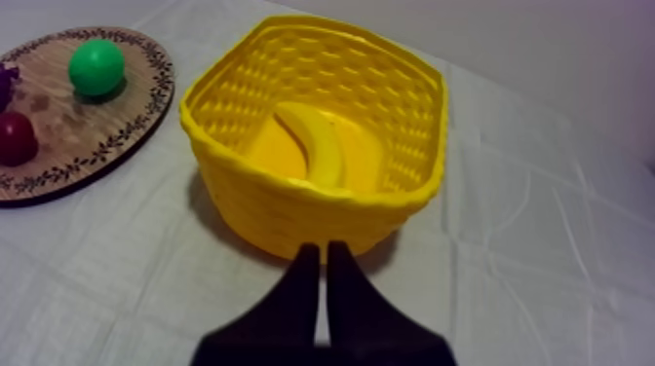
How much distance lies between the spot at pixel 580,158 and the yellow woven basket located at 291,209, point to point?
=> 53.6 centimeters
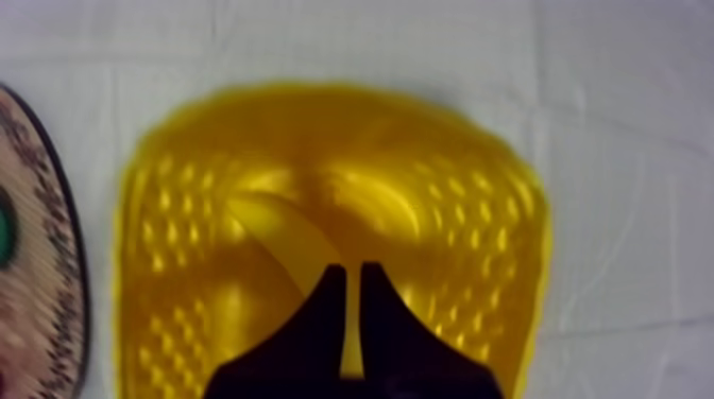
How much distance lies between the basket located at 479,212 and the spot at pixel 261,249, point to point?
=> 13.0 centimeters
